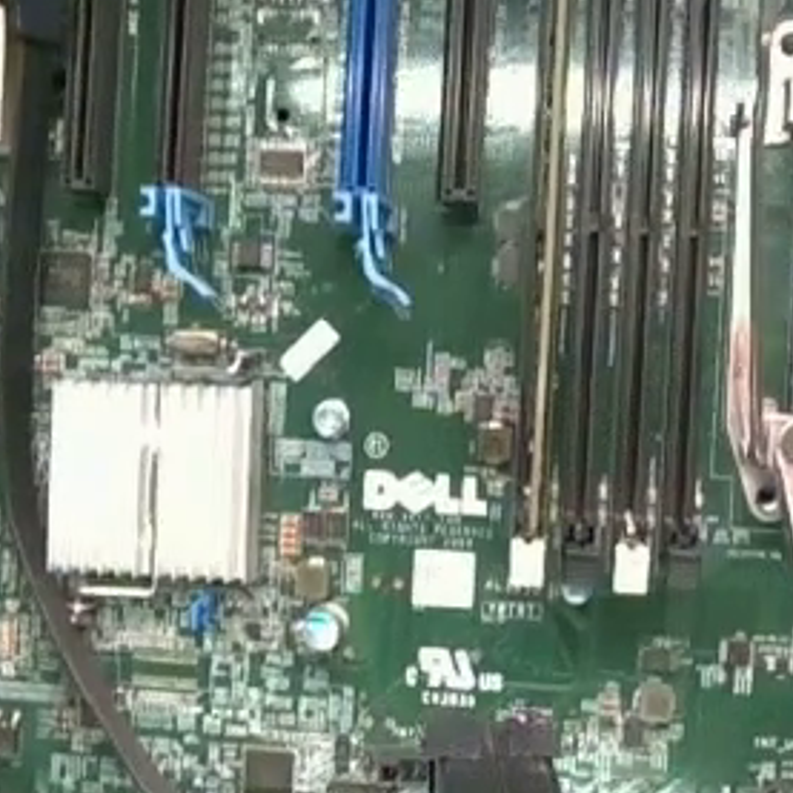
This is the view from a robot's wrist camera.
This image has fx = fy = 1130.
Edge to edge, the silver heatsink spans 1.8 in.
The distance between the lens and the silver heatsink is 9.3 in.
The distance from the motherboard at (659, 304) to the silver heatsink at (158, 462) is 4.3 in.
